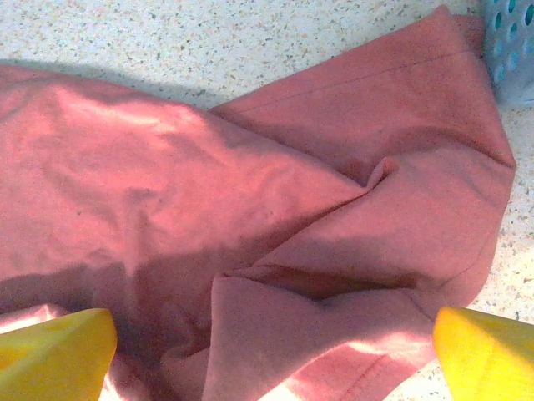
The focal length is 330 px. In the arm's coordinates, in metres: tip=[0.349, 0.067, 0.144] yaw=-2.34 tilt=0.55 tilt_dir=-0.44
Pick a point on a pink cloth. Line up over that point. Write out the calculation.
Pink cloth: at (275, 242)
Spot straight below the gripper: (307, 269)
Error right in the picture ≈ -0.022 m
Error up in the picture ≈ 0.016 m
Picture right, in the arm's axes = (cos(yaw), sin(yaw)) = (cos(-2.34), sin(-2.34)) = (-0.696, -0.718)
Picture up, in the arm's axes = (-sin(yaw), cos(yaw)) = (0.718, -0.696)
Move = error right × picture right + error up × picture up = -0.022 × (-0.696, -0.718) + 0.016 × (0.718, -0.696) = (0.027, 0.005) m
New position = tip + move = (0.349, 0.067) + (0.027, 0.005) = (0.376, 0.072) m
Distance to move = √(0.027² + 0.005²) = 0.027 m
Lined up already (within 0.02 m)? 0.027 ≥ 0.02, so no
